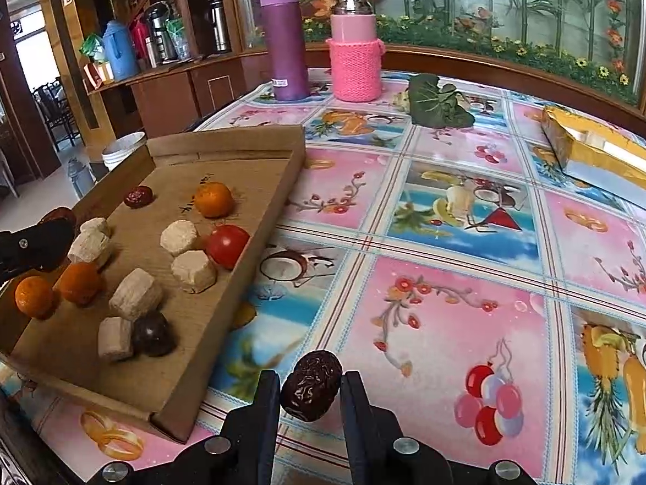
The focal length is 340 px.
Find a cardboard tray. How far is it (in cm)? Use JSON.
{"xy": [256, 243], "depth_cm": 21.1}
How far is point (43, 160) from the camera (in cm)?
255.4
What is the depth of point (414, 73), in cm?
53.2
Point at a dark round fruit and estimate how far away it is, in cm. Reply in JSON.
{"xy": [153, 334], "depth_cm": 17.7}
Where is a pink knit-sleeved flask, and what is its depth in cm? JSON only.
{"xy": [355, 50], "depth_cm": 39.3}
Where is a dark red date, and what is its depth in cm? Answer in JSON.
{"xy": [312, 393], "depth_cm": 11.2}
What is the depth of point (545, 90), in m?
0.849
